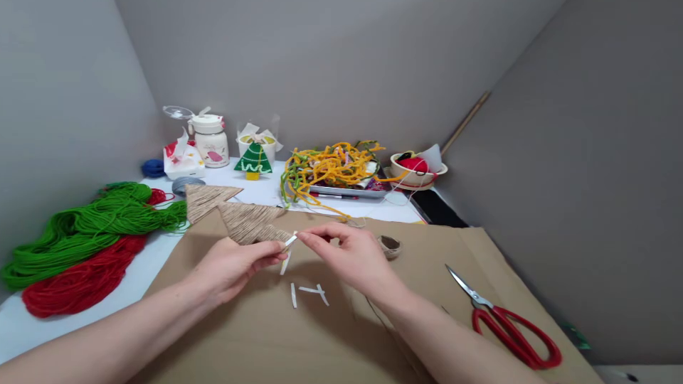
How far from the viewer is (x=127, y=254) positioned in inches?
11.15

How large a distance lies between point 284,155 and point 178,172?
0.288 metres

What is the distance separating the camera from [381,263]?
0.815 feet

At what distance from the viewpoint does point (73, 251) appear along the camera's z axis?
0.732 feet

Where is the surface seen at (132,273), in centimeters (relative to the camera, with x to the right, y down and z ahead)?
(-32.6, 17.4, 27.8)

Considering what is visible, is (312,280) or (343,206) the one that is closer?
(312,280)

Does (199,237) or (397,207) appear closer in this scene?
(199,237)

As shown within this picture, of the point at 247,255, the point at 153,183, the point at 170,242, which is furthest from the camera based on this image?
the point at 153,183

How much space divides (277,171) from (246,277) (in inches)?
16.32

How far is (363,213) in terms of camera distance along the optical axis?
1.759 ft

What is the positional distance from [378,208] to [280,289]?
0.331 metres

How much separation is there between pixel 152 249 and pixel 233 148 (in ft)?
1.269

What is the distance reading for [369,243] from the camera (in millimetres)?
257

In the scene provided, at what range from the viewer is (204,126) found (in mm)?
472

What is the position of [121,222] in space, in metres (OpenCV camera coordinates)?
(-0.345, 0.066, 0.274)

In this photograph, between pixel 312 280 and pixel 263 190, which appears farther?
pixel 263 190

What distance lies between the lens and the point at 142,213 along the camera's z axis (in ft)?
0.982

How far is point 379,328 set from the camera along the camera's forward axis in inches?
12.96

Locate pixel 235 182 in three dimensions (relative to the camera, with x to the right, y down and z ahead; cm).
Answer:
(-27.6, -3.3, 53.3)

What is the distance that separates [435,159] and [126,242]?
2.384 ft

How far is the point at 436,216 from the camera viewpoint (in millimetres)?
630

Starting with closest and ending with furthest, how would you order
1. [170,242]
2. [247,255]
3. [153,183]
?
[247,255] < [170,242] < [153,183]

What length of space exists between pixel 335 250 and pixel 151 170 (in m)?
0.532
